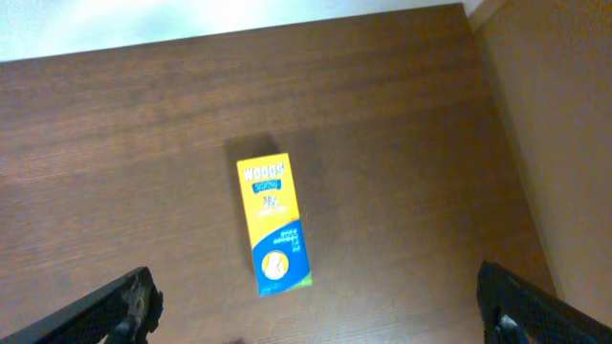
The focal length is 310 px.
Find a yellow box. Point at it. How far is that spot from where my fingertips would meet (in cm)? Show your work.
Where the fingertips would meet: pixel (302, 284), depth ≈ 9.5 cm
Yellow box: pixel (264, 172), depth ≈ 33.5 cm
Forward = object depth - fingertip depth = 33.5 - 9.5 = 24.0 cm
Right of the fingertips ≈ -4.2 cm
Down from the fingertips ≈ -3.3 cm
Total distance = √(forward² + right² + down²) = √(24.0² + (-4.2)² + (-3.3)²) = 24.6 cm
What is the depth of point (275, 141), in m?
0.39
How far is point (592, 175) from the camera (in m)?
0.36
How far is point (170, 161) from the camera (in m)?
0.37
